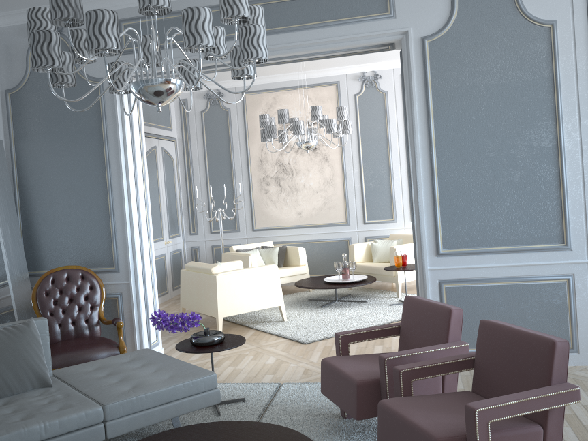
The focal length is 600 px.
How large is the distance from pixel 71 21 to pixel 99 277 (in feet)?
8.81

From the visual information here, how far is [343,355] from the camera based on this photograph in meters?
3.25

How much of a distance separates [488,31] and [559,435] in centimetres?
258

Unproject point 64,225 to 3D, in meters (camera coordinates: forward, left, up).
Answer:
(4.52, 1.74, -0.04)

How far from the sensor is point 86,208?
447 centimetres

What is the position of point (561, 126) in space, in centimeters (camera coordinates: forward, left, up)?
(383, -168, 59)

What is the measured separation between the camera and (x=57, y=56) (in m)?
2.27

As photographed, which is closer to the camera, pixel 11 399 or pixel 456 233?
pixel 11 399

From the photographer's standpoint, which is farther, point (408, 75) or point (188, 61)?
point (408, 75)

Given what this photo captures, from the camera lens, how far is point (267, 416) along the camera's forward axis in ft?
11.1

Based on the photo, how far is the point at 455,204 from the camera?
399 centimetres

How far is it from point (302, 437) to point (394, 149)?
18.2 feet

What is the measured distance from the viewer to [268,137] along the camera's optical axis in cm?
614

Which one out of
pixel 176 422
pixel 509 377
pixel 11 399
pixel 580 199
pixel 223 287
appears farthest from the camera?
pixel 223 287

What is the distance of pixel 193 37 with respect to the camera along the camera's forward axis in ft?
6.95

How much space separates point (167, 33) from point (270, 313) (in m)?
4.11

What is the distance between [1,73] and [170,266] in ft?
11.9

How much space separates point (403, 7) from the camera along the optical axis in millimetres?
3966

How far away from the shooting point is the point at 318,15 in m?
4.07

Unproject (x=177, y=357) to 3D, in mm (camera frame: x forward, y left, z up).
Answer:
(4777, 923, -1083)

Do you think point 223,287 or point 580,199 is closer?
point 580,199

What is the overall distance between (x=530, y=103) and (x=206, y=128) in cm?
498

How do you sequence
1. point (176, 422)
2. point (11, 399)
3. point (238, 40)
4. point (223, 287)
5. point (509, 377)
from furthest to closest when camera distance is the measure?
point (223, 287)
point (238, 40)
point (176, 422)
point (11, 399)
point (509, 377)
